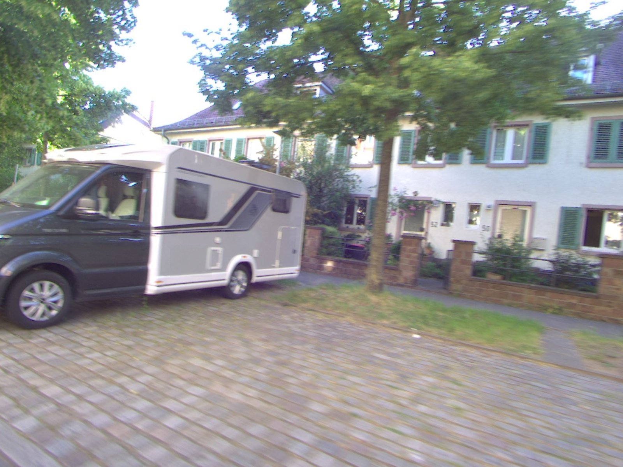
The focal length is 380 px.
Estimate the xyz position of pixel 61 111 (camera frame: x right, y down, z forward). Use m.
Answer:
(-5.27, -2.49, 7.94)

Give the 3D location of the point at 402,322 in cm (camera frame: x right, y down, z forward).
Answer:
(159, 150, 674)

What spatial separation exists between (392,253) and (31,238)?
1035 cm

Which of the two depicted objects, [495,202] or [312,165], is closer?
[495,202]

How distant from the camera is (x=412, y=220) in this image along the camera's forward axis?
15.9m

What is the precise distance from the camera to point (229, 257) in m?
7.25

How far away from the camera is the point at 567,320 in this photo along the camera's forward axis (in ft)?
29.7

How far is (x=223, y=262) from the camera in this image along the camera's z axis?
716 cm

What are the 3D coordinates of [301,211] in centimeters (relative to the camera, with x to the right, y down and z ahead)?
(-24, -51, 935)

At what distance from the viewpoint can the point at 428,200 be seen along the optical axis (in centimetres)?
1547

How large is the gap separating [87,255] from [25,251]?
29.2 inches

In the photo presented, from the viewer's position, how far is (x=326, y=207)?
1758 centimetres

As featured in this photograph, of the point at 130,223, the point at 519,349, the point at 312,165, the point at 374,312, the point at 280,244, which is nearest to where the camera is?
the point at 130,223

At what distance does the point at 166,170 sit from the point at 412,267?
26.3 feet

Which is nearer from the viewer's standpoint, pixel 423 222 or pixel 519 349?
pixel 519 349

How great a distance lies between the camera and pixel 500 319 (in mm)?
7507

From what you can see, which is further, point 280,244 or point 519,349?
point 280,244

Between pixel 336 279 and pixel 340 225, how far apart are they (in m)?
5.41

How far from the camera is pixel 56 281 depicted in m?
4.62

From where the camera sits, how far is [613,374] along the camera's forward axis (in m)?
5.30

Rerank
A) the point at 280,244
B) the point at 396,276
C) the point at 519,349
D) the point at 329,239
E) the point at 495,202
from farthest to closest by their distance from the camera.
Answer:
the point at 495,202 → the point at 329,239 → the point at 396,276 → the point at 280,244 → the point at 519,349

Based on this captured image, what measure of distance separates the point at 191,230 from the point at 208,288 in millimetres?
1111

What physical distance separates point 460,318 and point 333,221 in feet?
29.7
